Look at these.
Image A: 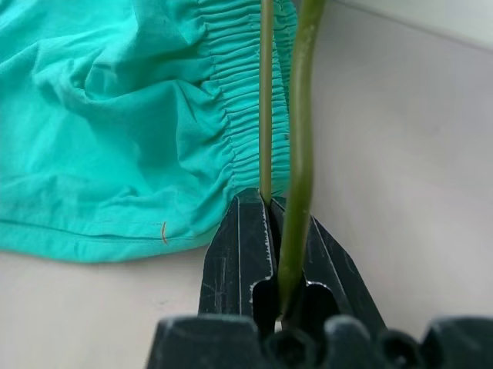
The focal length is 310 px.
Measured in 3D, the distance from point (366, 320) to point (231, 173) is 63 mm.
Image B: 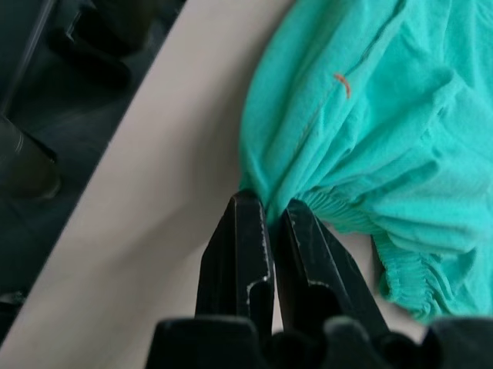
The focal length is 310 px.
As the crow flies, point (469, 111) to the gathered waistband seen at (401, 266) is 76 mm.
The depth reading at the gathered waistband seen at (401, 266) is 146 mm.
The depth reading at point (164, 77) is 113 mm.
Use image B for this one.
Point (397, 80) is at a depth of 109 mm.
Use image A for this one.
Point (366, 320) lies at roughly 55 mm from the camera.
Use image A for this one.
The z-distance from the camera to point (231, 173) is 105 mm.
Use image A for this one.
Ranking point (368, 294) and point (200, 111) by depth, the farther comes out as point (200, 111).
